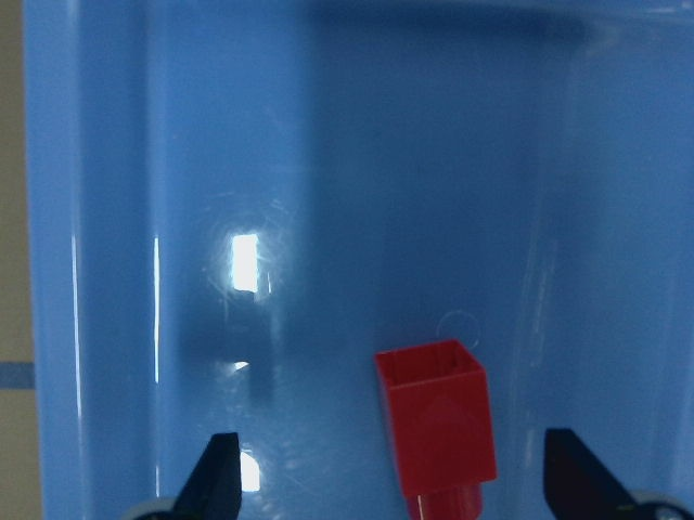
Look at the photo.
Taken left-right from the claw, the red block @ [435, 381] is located 1.3 cm right.
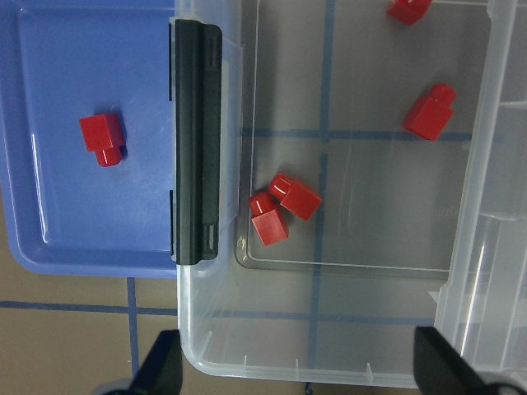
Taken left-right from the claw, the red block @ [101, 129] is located 19.4 cm left.
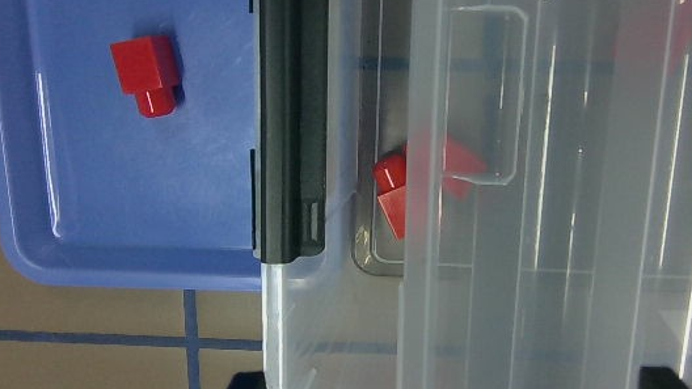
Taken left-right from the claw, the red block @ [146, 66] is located 19.6 cm left.
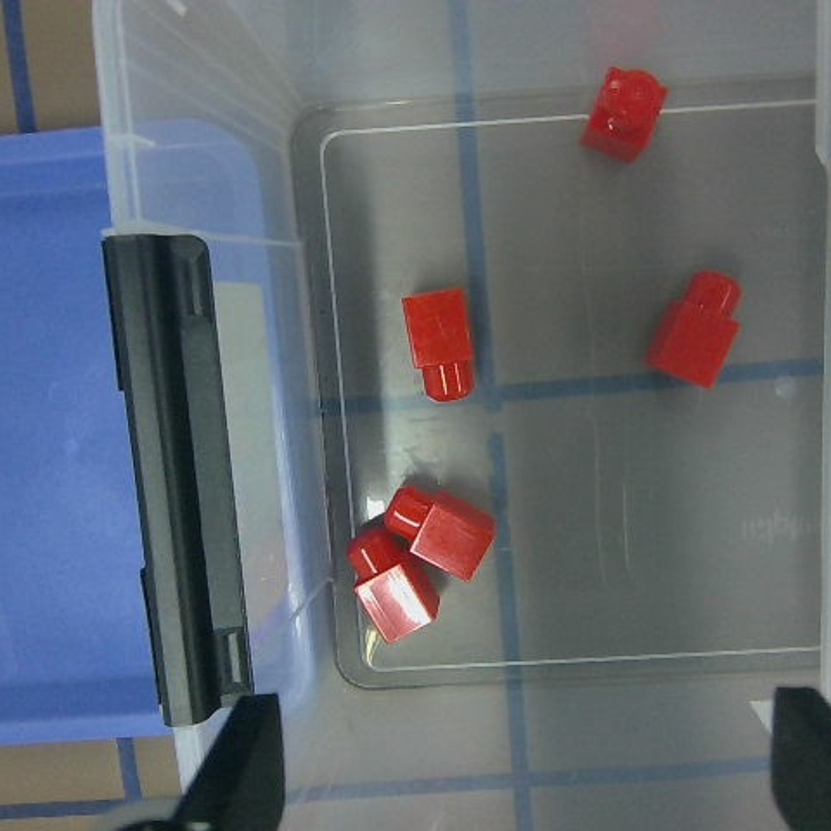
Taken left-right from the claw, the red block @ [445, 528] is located 2.2 cm left.
